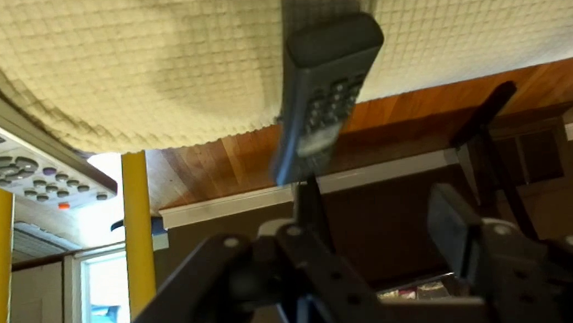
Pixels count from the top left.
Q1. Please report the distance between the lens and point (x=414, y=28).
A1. roughly 235 mm

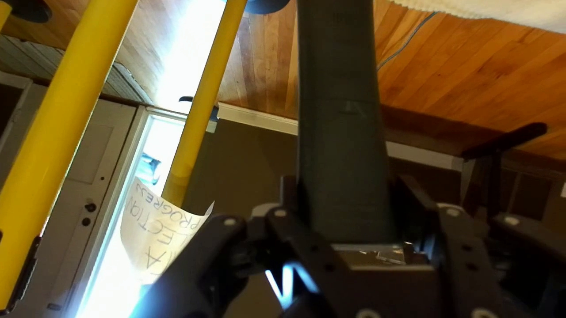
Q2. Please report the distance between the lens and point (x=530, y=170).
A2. roughly 2290 mm

